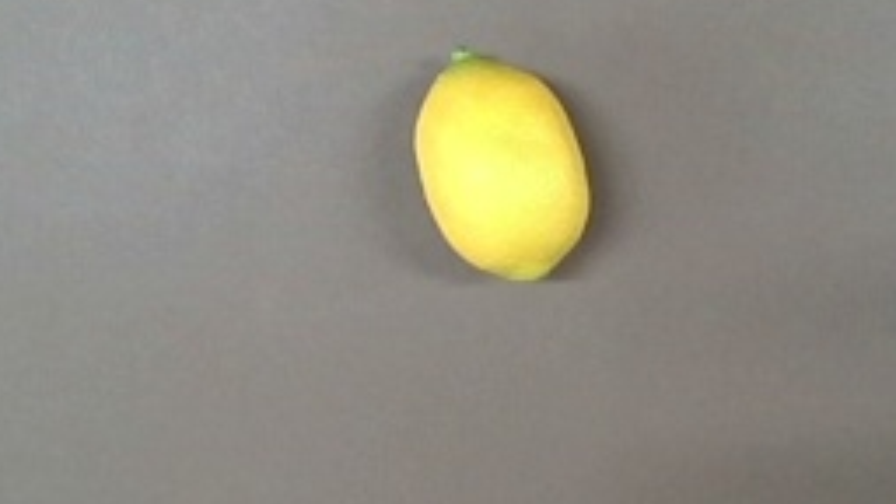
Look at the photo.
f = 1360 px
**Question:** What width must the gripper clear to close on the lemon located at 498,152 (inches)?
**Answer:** Just about 2.4 inches.

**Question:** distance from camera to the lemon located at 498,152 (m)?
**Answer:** The depth is 0.502 meters.

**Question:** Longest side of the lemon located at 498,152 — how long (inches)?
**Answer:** Roughly 3.5 inches at its longest.

